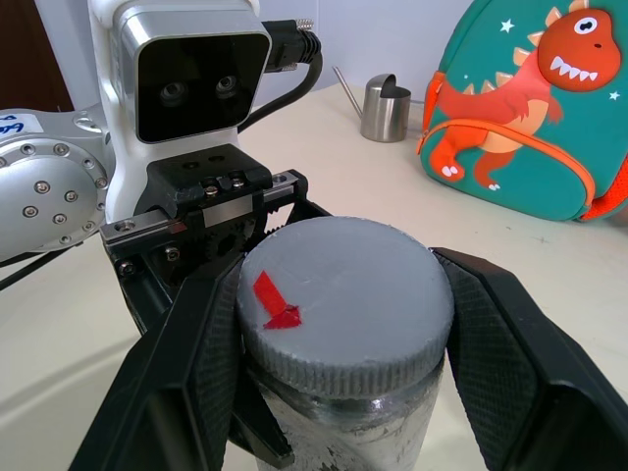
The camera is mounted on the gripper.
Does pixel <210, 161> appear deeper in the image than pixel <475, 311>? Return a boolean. True
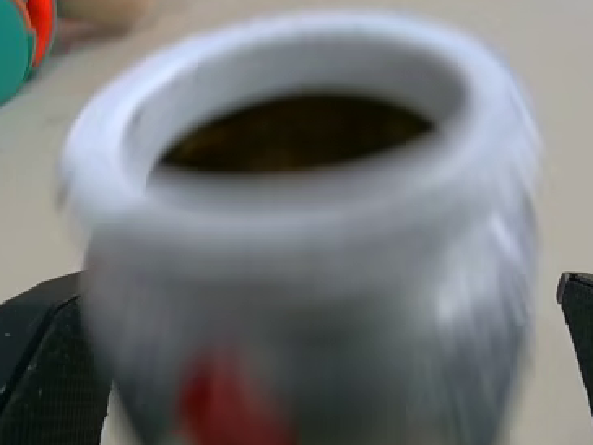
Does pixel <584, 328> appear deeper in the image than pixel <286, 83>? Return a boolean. True
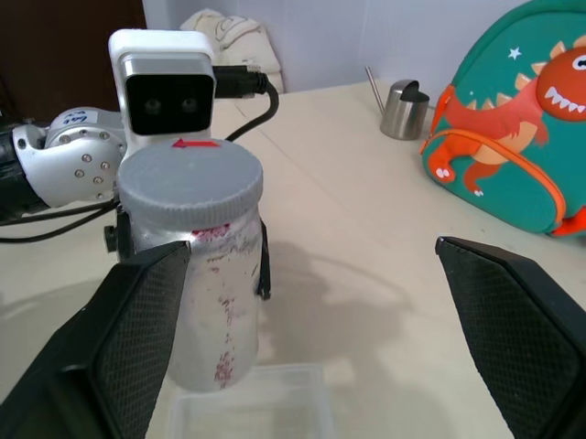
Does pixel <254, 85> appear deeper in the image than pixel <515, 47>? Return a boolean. False
